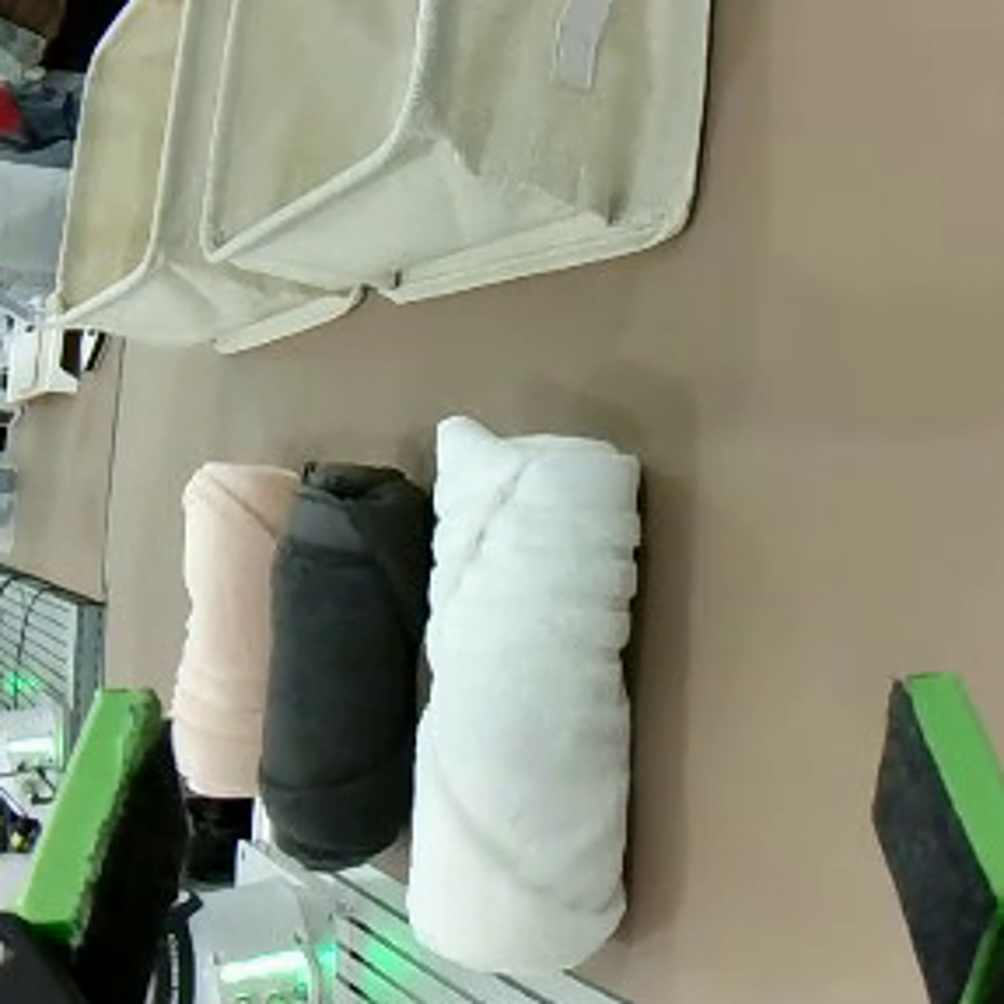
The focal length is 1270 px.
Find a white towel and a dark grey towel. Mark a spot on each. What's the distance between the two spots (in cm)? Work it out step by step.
White towel: at (522, 739), depth ≈ 45.8 cm
Dark grey towel: at (351, 575), depth ≈ 61.4 cm
Difference in the image plane ≈ 9.6 cm
Depth difference = 61.4 - 45.8 = 15.6 cm
Straight-line distance = √(difference in the image plane² + depth difference²) = √(9.6² + 15.6²) = 18.3 cm
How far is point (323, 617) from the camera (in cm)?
61.5
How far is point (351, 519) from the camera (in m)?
0.615
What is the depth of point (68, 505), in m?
2.457
